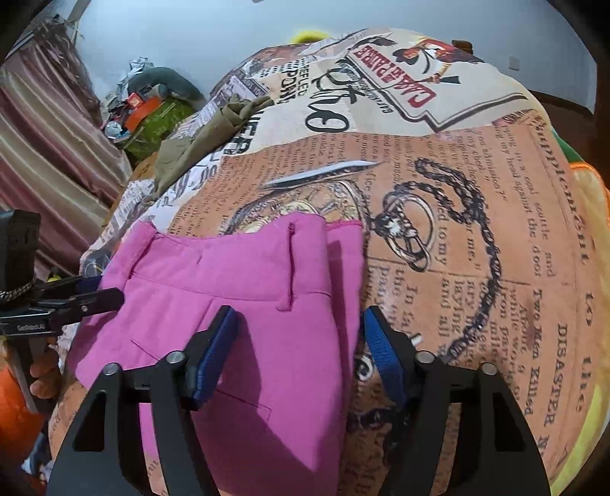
Is the point at column 412, row 256 more remote from the camera than the point at column 345, row 176?
a: No
b: Yes
Answer:
a
Is the point at column 225, row 76 farther from the camera than the point at column 262, row 200, or is it the other way around?
a: the point at column 262, row 200
b: the point at column 225, row 76
Answer:
b
When you look at this picture and think about how far things are from the camera, which would you say is nearer, the point at column 279, row 197 or the point at column 286, row 405?
a: the point at column 279, row 197
b: the point at column 286, row 405
Answer:
b
Please tell me the depth of the point at column 122, row 247 as seen from the camera.
a: 18 centimetres
b: 9 centimetres
Answer:
a
For the log: distance between the point at column 262, row 200 and the point at column 286, row 405?
a: 37 centimetres
b: 77 centimetres
c: 18 centimetres
Answer:
c
